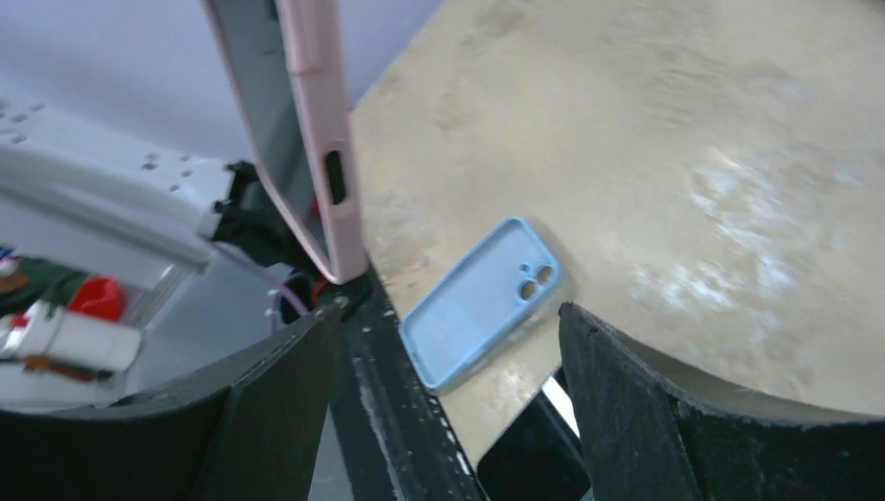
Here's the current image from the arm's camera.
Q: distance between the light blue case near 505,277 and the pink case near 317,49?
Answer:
29.0 cm
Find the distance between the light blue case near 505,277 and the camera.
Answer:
37.2 cm
